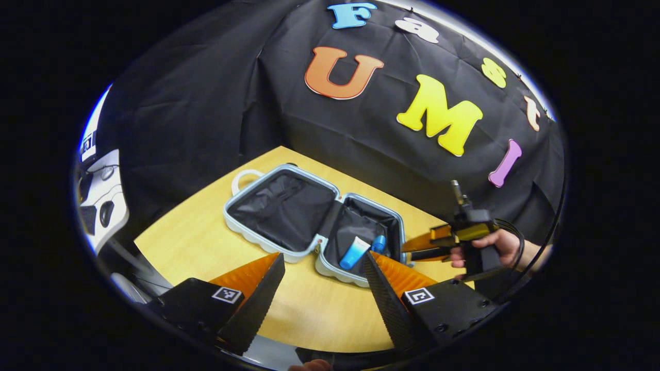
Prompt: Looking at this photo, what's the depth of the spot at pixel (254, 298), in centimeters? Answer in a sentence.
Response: The spot at pixel (254, 298) lies at roughly 6.7cm from the camera.

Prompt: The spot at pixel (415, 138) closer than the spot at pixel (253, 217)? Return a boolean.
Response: False

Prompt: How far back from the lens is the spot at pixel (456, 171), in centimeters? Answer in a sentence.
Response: The spot at pixel (456, 171) lies at roughly 59.1cm from the camera.

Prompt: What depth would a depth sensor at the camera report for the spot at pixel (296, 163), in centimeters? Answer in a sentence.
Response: From the viewpoint of this photo, the spot at pixel (296, 163) is 68.8cm away.

